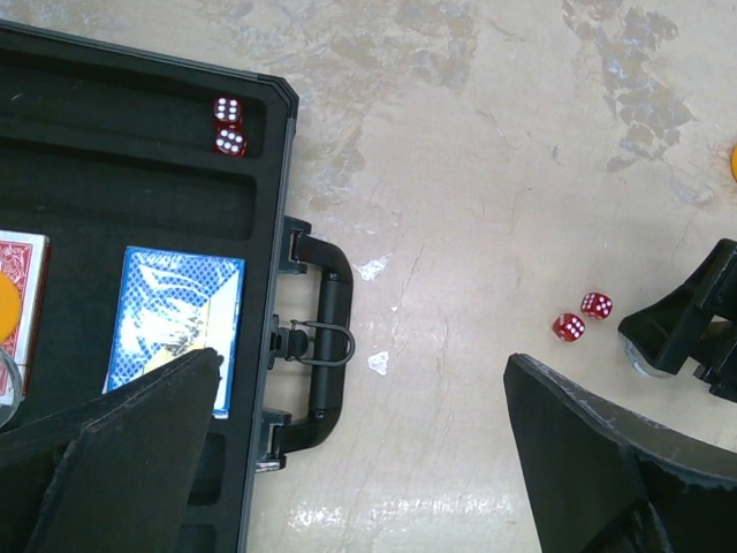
How much distance separates the camera from the spot at pixel (488, 509)? Give it in millimeters.
381 mm

I'm trying to tell which is farther from the camera, the spot at pixel (620, 380) or the spot at pixel (681, 353).
The spot at pixel (620, 380)

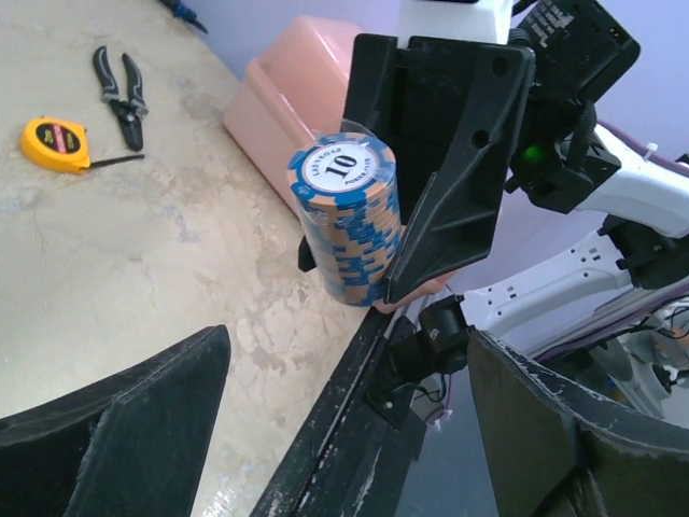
How much distance separates the camera from the spot at pixel (163, 116)? Give it in millimeters.
651 mm

I'm trying to tell which is farther from the camera, the spot at pixel (322, 189) or the spot at pixel (335, 40).
The spot at pixel (335, 40)

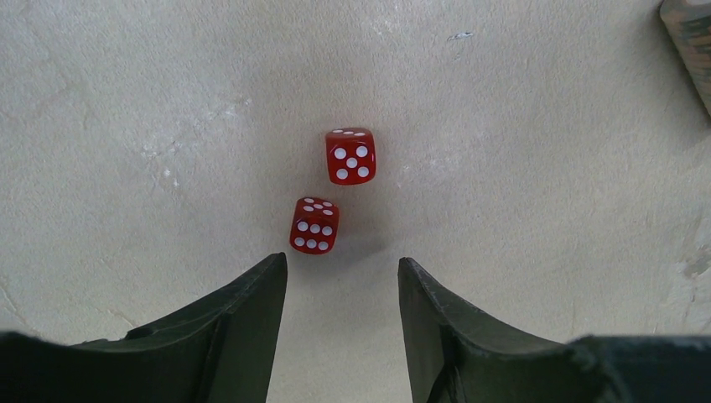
How much distance separates the camera from the spot at pixel (308, 211)? Give it in millimeters.
139 mm

I'm trying to tell which is farther from the camera, the spot at pixel (14, 302) or the spot at pixel (614, 272).
The spot at pixel (614, 272)

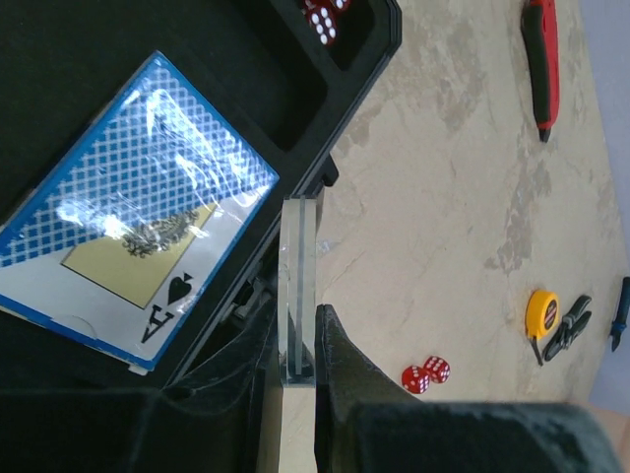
How much distance separates the camera from the spot at pixel (272, 68)? Give it in millimeters.
201 mm

I'm trying to tell which is farther from the camera, the spot at pixel (542, 333) or the spot at pixel (242, 253).
The spot at pixel (542, 333)

